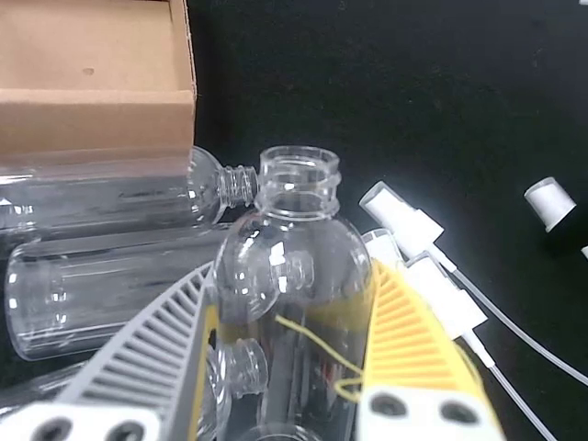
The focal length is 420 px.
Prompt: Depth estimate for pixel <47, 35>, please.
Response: About 24.6 centimeters.

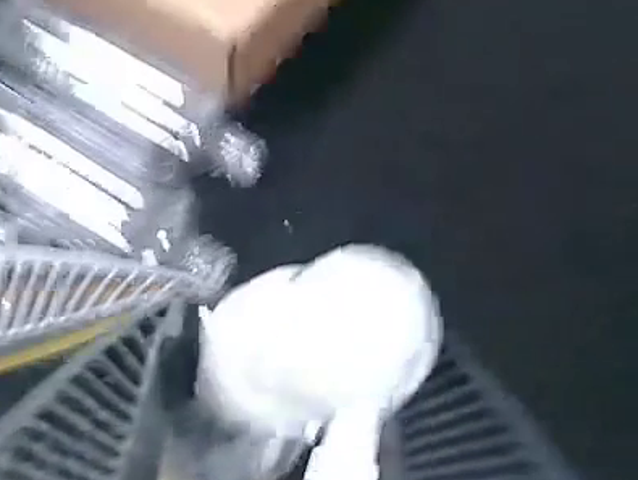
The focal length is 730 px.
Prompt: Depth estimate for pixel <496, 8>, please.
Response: About 31.0 centimeters.

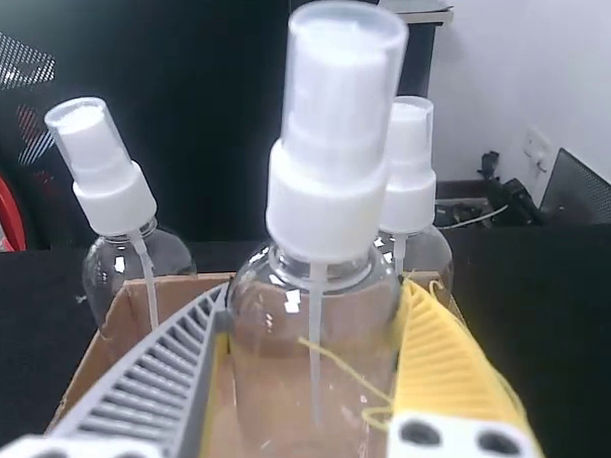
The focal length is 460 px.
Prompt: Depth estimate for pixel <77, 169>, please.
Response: About 13.9 centimeters.

